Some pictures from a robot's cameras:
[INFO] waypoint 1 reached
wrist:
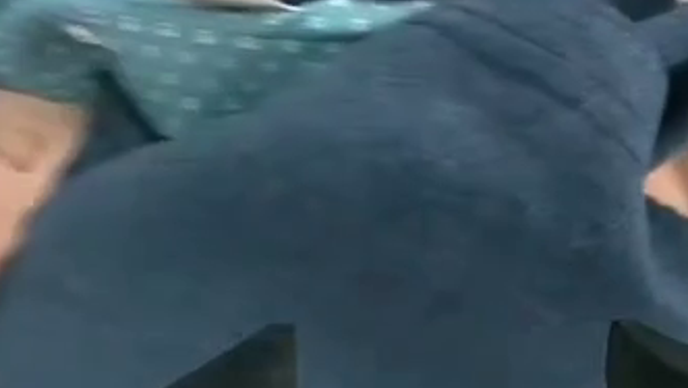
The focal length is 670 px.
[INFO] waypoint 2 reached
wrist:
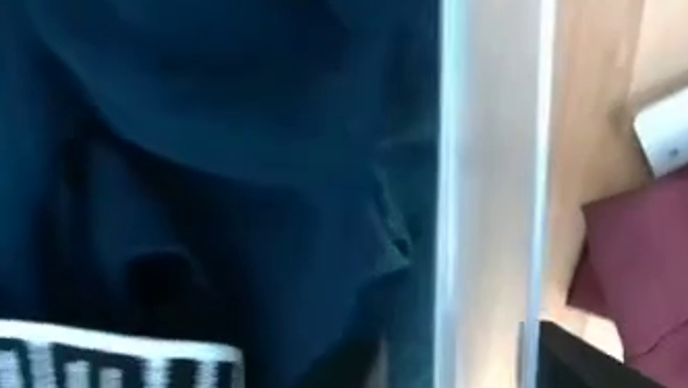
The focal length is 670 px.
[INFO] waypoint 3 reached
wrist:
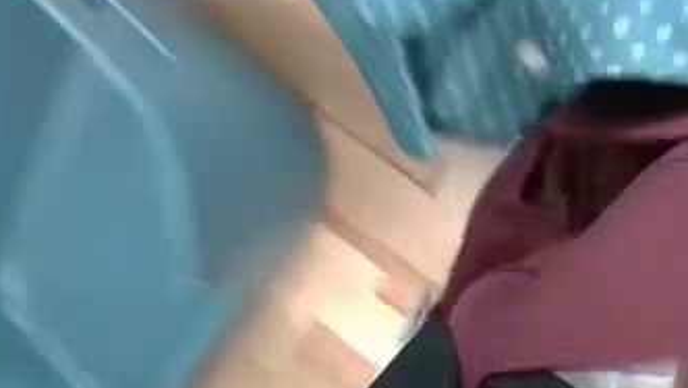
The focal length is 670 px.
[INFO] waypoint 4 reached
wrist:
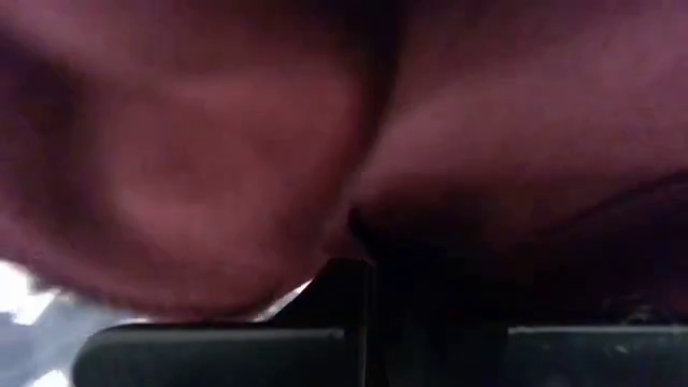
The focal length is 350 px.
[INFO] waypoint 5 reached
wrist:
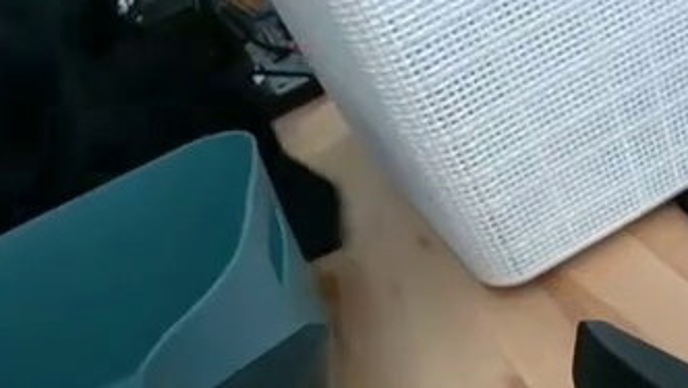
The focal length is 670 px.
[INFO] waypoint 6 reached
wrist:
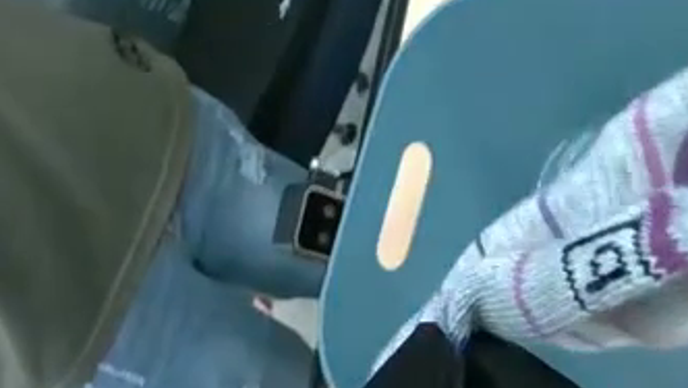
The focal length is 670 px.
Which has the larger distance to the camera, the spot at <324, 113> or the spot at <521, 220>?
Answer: spot at <324, 113>
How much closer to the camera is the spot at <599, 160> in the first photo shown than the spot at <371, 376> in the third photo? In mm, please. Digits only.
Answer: 179
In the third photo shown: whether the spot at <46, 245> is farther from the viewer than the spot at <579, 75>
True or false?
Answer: True
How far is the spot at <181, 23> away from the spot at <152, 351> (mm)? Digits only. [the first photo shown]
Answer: 87
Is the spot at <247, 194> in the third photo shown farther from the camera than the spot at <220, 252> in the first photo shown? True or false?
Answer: True
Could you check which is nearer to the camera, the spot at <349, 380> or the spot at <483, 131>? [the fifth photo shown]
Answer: spot at <483, 131>
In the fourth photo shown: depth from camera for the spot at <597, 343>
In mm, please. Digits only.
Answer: 35
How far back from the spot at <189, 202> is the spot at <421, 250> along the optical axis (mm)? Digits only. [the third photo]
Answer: 98
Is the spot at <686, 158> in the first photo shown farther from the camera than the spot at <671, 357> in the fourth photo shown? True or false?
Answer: True
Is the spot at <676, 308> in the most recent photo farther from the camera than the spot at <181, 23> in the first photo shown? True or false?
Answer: False
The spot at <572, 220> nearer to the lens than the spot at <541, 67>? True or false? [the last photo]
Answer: True
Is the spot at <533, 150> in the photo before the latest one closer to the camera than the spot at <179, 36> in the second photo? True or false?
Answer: False
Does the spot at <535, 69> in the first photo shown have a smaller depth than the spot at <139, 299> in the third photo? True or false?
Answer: True
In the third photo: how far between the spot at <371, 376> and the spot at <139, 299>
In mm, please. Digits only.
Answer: 146
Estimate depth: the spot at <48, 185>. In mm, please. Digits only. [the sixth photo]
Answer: 637
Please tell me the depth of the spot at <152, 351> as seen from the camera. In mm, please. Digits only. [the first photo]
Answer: 179
